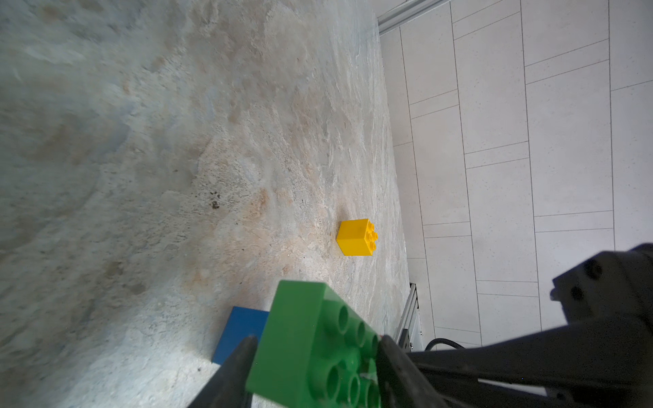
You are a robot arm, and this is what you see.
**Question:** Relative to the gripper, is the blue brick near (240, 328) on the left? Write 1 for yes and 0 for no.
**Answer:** 1

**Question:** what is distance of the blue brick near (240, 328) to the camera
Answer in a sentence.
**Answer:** Along the camera's viewing axis, the blue brick near (240, 328) is 14 cm out.

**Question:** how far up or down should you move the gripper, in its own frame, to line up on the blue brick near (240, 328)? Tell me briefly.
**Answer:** Move 3 cm down.

